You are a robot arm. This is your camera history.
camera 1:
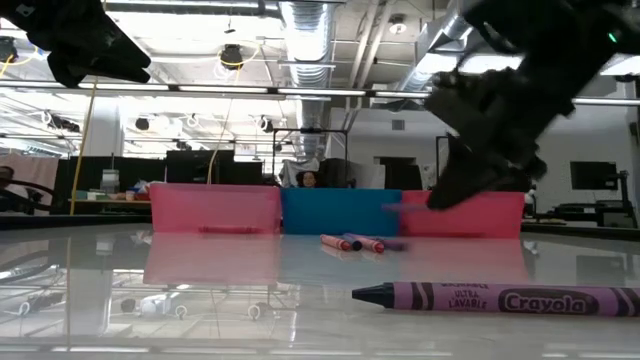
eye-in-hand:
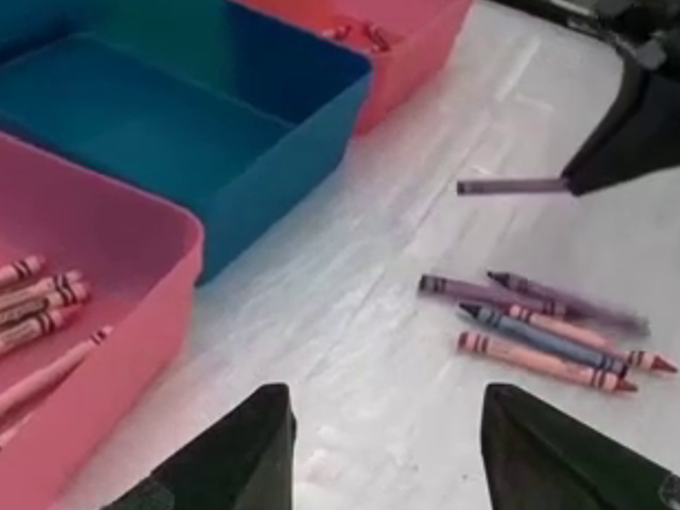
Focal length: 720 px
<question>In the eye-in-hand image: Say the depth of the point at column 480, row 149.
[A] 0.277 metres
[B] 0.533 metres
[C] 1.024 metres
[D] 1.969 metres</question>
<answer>[B] 0.533 metres</answer>
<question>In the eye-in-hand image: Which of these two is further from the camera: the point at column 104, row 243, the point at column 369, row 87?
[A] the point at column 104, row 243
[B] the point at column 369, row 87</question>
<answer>[B] the point at column 369, row 87</answer>
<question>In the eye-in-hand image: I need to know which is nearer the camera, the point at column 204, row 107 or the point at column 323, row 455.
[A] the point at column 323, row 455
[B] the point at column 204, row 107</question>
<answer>[A] the point at column 323, row 455</answer>
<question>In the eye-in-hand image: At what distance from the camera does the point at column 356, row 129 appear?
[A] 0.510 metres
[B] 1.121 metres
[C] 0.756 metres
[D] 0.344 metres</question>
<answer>[A] 0.510 metres</answer>
